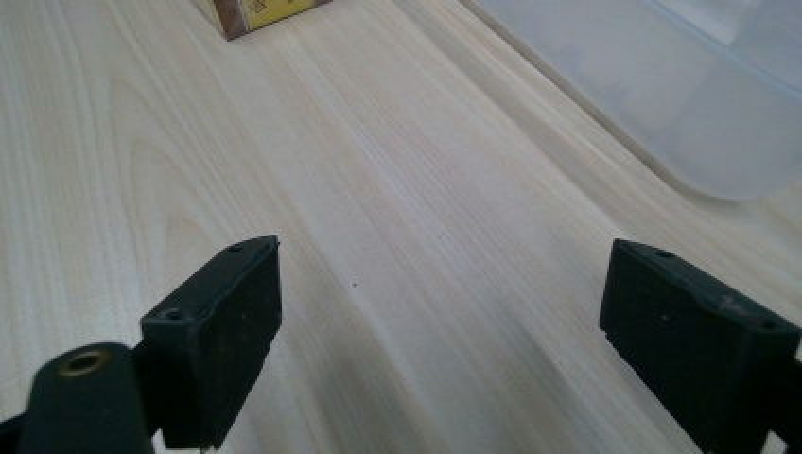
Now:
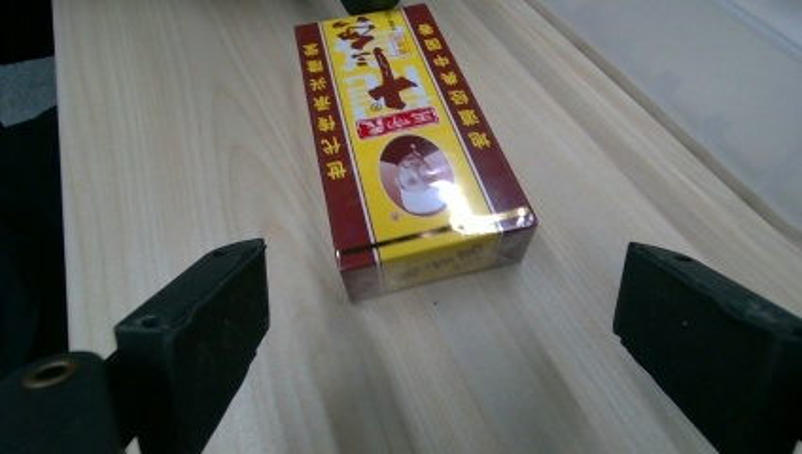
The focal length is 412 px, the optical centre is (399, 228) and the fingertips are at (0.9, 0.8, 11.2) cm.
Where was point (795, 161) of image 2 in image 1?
[680, 122]
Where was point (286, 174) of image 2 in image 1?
[195, 167]
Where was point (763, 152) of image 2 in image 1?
[655, 116]
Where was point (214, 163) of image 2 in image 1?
[113, 160]
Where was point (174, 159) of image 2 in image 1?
[66, 158]
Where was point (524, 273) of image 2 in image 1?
[445, 249]
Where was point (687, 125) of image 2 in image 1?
[591, 96]
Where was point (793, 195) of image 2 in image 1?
[682, 155]
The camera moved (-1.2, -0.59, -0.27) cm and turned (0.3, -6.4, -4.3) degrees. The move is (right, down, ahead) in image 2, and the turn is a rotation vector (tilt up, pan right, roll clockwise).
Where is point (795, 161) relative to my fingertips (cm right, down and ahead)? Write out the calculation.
In image 1: (680, 122)
Lens distortion: small
Corrected for the turn = (680, 122) rotated by (-0.3, 6.4, 4.3) degrees = (761, 140)
Parallax in x = 761 - 795 = -34 px
Pixels from centre = 761 - 399 = 362 px
Depth = (focal length × move right - pixels from centre × move ahead) / parallax = (412 × (-1.2) - 362 × (-0.27)) / (-34) = (-494.4 - (-97.74)) / (-34) = -396.66 / (-34) = 11.7 cm
Right of the camera ≈ 11.4 cm
Down from the camera ≈ -1.9 cm
Offset = (right, down, depth) - fingertips = (11.4, -1.9, 11.7) - (0.9, 0.8, 11.2) = (10.5, -2.7, 0.5) cm
Would closing now pinch that exact spot? no
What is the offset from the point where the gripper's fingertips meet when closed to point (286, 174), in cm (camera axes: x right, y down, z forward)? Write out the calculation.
In image 1: (195, 167)
Lens distortion: small
Corrected for the turn = (195, 167) rotated by (-0.3, 6.4, 4.3) degrees = (254, 159)
Parallax in x = 254 - 286 = -32 px
Pixels from centre = 254 - 399 = -145 px
Depth = (focal length × move right - pixels from centre × move ahead) / parallax = (412 × (-1.2) - (-145) × (-0.27)) / (-32) = (-494.4 - 39.15) / (-32) = -533.55 / (-32) = 16.7 cm
Right of the camera = (x - centre x) × depth / focal length = (286 - 399) × 16.7 / 412 = -4.6 cm
Down from the camera = (y - centre y) × depth / focal length = (174 - 228) × 16.7 / 412 = -2.2 cm
Offset = (right, down, depth) - fingertips = (-4.6, -2.2, 16.7) - (0.9, 0.8, 11.2) = (-5.5, -3.0, 5.5) cm
Would closing now pinch that exact spot? no
